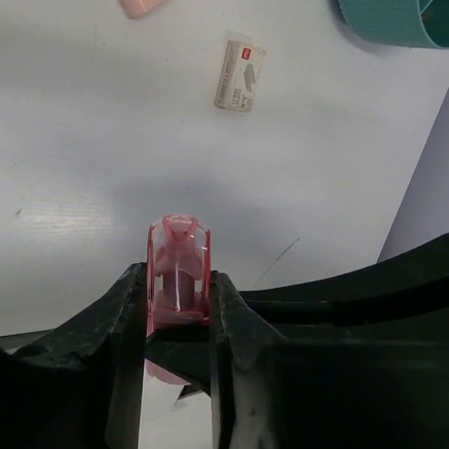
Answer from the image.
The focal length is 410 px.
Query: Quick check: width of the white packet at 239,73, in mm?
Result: Close to 34 mm.
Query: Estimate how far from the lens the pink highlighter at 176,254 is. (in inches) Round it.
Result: Maybe 5 in.
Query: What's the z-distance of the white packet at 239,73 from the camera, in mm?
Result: Close to 338 mm.
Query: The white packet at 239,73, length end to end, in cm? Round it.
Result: It's 5 cm long.
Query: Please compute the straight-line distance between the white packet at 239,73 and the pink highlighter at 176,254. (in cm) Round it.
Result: ~25 cm
